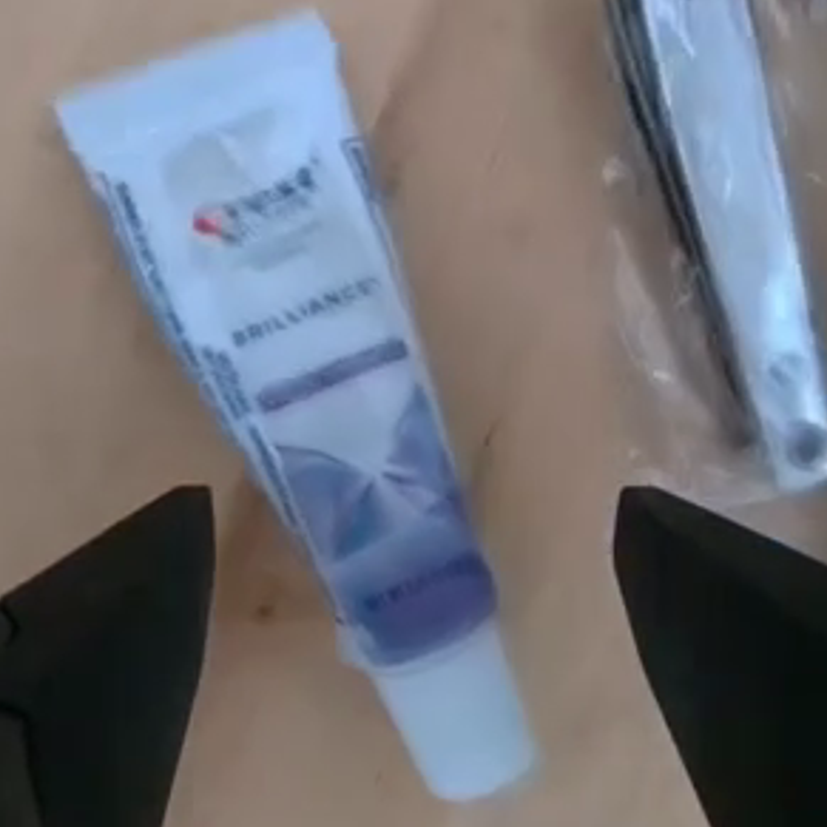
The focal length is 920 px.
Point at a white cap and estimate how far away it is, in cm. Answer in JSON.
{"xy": [453, 692], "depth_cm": 12.0}
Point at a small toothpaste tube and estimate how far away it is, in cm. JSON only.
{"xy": [211, 137], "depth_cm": 11.2}
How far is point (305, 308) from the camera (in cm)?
11.1
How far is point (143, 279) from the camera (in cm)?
11.3
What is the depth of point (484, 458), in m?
0.131
